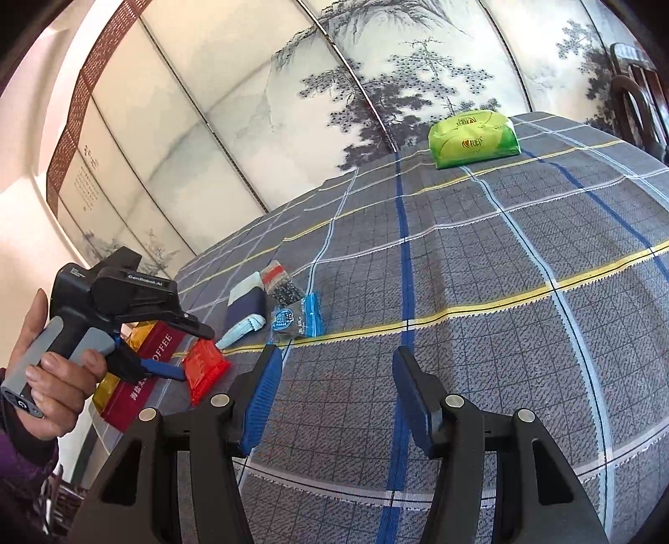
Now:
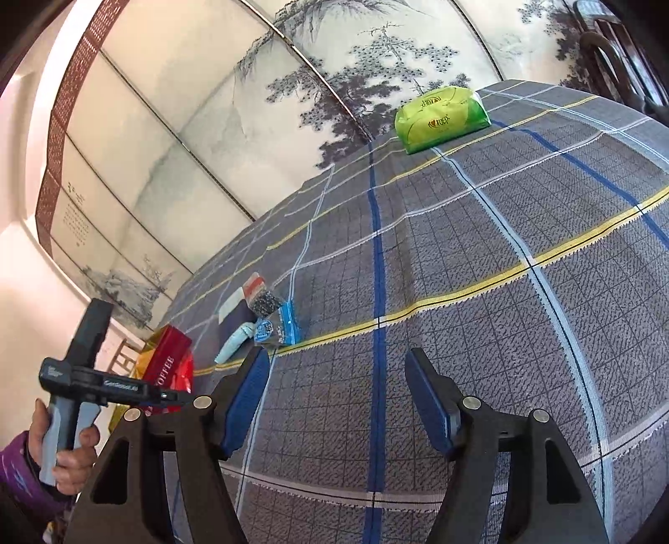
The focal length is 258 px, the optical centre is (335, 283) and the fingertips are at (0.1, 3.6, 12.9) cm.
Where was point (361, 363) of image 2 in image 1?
[387, 362]
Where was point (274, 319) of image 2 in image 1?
[295, 309]
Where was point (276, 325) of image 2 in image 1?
[297, 315]
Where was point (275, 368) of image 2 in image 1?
[290, 359]
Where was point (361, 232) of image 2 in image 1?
[387, 236]
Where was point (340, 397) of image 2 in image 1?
[363, 395]
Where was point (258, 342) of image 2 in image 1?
[275, 330]
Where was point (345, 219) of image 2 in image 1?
[371, 222]
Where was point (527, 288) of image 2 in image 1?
[550, 309]
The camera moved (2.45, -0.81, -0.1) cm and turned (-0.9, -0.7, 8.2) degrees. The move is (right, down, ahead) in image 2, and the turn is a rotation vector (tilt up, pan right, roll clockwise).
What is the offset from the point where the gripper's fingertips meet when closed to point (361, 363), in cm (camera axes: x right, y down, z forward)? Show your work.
Same point in image 1: (387, 362)
Lens distortion: small
With the camera's turn undone = (387, 362) rotated by (0.9, 0.7, -8.2) degrees = (400, 349)
Shift in x = 400 − 361 = 39 px
Pixels from centre = 400 − 335 = 65 px
Depth = (focal length × move right − pixels from centre × move ahead) ÷ shift = (258 × 2.45 − 65 × (-0.1)) ÷ 39 = (632.1 − (-6.5)) ÷ 39 = 638.6 ÷ 39 = 16.4 cm
Right of the camera ≈ 1.8 cm
Down from the camera ≈ 5.2 cm
Offset = (right, down, depth) − fingertips = (1.8, 5.2, 16.4) − (0.1, 3.6, 12.9) = (1.7, 1.6, 3.5) cm
Is that point where the fingertips would close? no
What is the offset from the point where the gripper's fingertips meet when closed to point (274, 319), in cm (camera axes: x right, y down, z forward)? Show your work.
Same point in image 1: (295, 309)
Lens distortion: small
With the camera's turn undone = (295, 309) rotated by (0.9, 0.7, -8.2) degrees = (302, 310)
Shift in x = 302 − 274 = 28 px
Pixels from centre = 302 − 335 = -33 px
Depth = (focal length × move right − pixels from centre × move ahead) ÷ shift = (258 × 2.45 − (-33) × (-0.1)) ÷ 28 = (632.1 − 3.3) ÷ 28 = 628.8 ÷ 28 = 22.5 cm
Right of the camera ≈ -5.5 cm
Down from the camera ≈ 3.2 cm
Offset = (right, down, depth) − fingertips = (-5.5, 3.2, 22.5) − (0.1, 3.6, 12.9) = (-5.6, -0.4, 9.6) cm
Is that point where the fingertips would close? no
